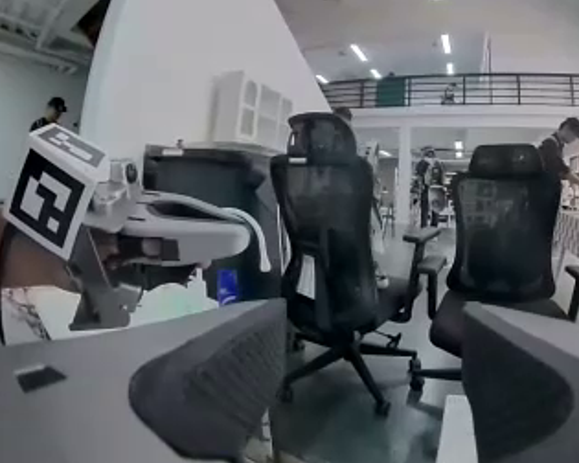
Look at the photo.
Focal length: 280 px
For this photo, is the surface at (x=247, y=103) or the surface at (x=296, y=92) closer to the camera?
The surface at (x=247, y=103) is nearer.
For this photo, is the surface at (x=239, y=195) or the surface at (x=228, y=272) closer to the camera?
The surface at (x=228, y=272) is nearer.
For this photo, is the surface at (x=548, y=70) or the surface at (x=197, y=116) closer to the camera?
The surface at (x=197, y=116) is nearer.
